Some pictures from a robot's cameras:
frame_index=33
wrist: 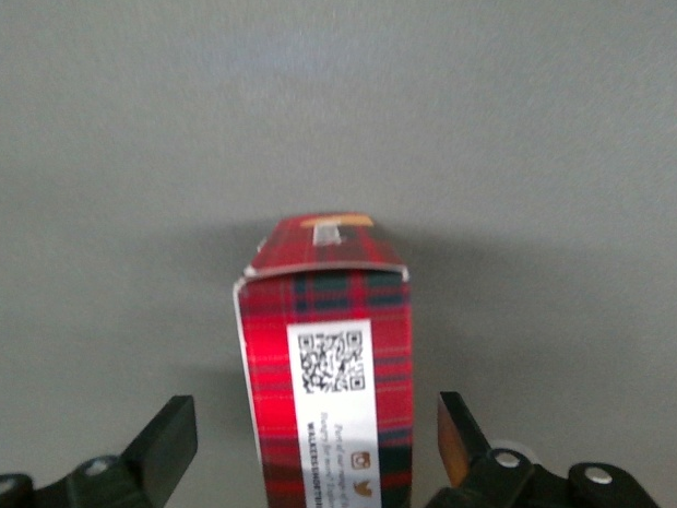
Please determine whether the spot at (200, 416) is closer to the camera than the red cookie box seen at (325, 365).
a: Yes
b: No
b
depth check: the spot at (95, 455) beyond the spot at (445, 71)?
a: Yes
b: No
a
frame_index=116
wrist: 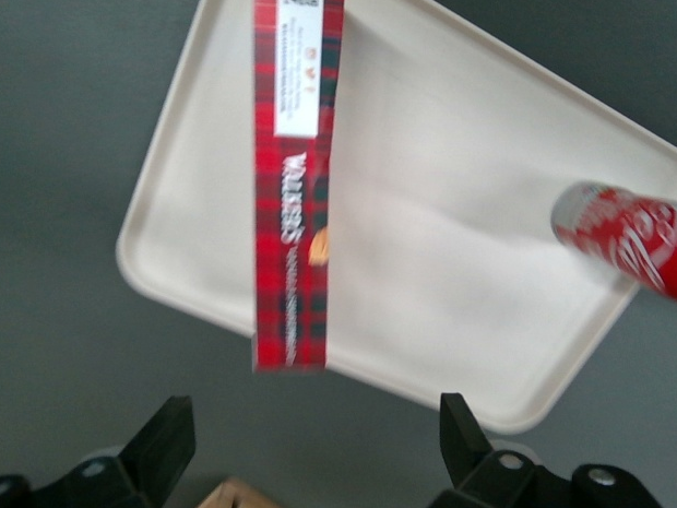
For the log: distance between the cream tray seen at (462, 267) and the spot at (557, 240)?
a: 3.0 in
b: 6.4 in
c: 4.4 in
a
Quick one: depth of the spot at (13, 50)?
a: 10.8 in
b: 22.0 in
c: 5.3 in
a
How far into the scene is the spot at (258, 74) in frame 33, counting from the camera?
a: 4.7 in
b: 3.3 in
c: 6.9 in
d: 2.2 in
c
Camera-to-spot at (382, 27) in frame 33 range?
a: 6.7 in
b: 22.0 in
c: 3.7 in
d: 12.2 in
a
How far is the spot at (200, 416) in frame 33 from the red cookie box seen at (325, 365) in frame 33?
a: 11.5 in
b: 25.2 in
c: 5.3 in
c
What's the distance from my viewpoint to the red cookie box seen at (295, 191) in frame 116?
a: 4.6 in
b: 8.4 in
b
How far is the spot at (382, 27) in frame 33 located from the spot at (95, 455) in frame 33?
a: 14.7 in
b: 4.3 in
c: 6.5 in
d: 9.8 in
d
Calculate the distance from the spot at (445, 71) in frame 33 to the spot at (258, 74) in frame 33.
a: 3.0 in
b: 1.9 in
a
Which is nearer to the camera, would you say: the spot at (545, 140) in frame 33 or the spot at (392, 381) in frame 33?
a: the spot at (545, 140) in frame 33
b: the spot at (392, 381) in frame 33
b
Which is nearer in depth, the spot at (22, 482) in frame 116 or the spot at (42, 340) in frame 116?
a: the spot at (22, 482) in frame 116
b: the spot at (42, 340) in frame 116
a
